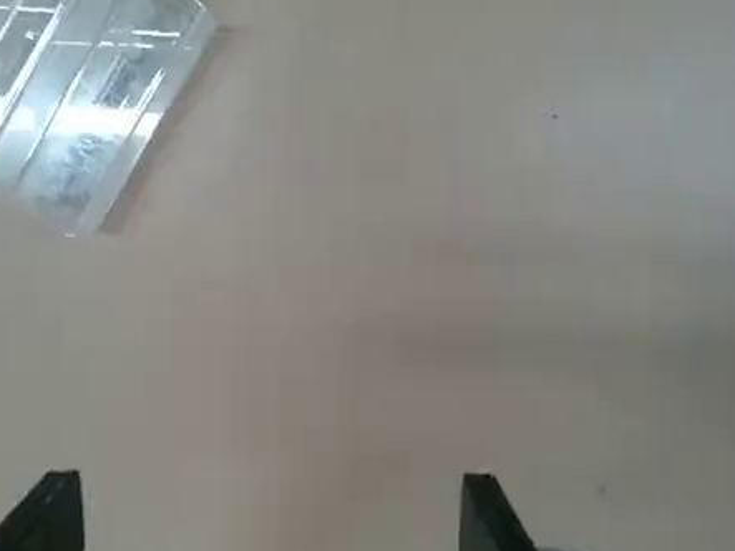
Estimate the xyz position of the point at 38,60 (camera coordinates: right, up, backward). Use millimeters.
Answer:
(-299, 196, -559)

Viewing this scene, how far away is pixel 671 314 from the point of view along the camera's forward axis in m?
0.685

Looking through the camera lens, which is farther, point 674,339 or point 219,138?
point 674,339

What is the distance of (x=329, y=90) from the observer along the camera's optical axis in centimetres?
61.7

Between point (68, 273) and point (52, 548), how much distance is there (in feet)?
1.818

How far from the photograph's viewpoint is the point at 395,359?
66.4 cm

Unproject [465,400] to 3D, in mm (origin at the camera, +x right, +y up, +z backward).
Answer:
(100, -130, -678)

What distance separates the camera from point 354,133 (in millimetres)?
625

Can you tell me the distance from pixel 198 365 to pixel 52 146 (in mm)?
255

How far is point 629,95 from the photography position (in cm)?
64.6

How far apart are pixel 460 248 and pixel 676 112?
0.247 metres

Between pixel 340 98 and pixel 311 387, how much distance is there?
0.950 ft

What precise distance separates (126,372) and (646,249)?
540 mm

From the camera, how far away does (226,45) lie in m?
0.600

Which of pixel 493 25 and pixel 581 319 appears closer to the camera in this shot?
pixel 493 25

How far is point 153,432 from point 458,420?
0.318 m

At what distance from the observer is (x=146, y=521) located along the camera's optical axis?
0.665 metres

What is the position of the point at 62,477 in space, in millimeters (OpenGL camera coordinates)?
(-64, -42, -128)

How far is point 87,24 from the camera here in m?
0.560

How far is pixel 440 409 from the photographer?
67.7 cm

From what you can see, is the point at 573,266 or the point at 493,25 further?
the point at 573,266
